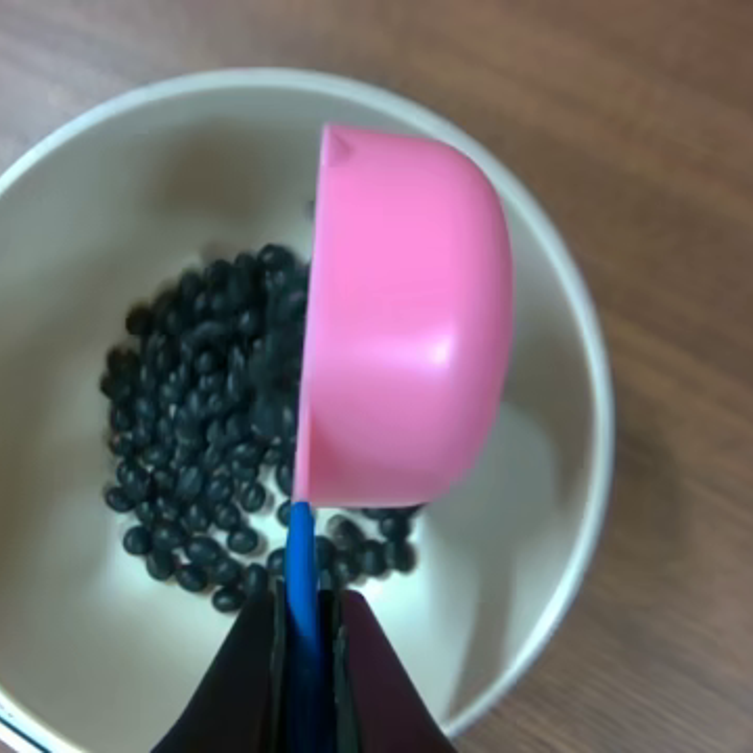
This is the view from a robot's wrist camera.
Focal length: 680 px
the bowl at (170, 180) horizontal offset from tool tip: left by 1.6 inches
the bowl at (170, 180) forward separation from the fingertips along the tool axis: 5.1 inches
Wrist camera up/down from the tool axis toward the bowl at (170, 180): up
